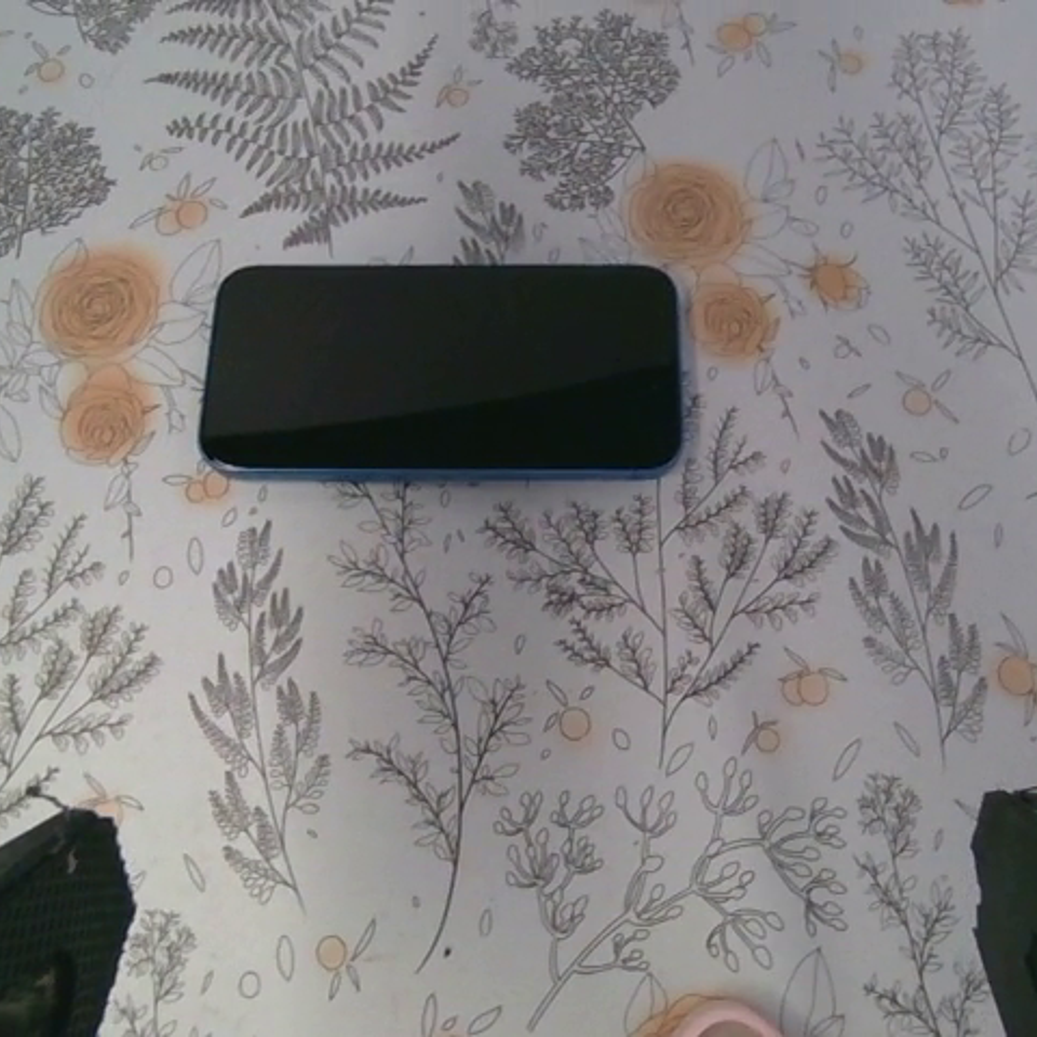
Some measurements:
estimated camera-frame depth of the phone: 11.2 inches.
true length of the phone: 5.7 inches.
